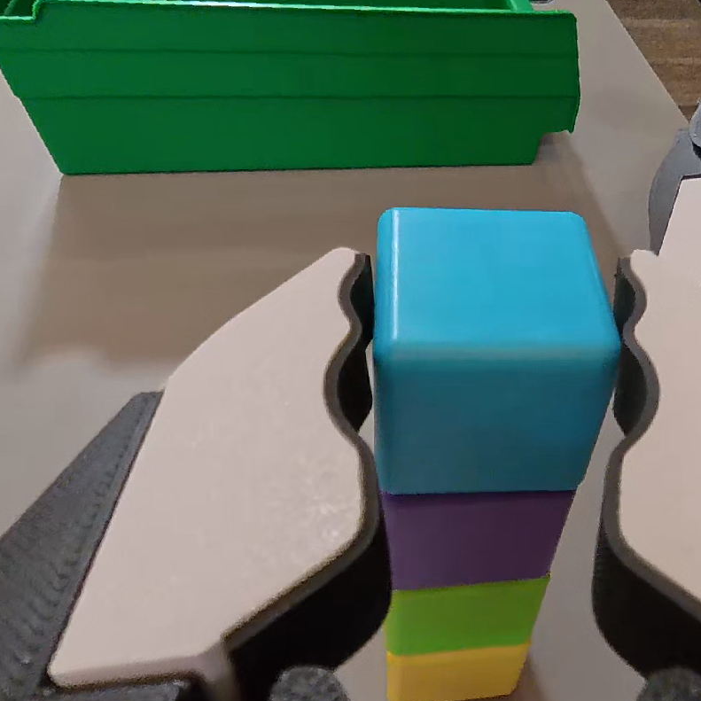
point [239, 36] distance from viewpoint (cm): 35.0
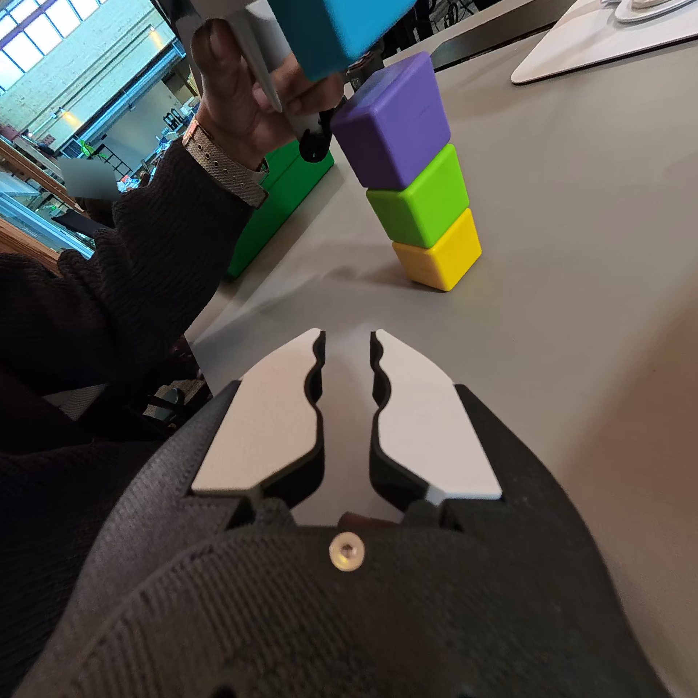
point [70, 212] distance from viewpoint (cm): 178.3
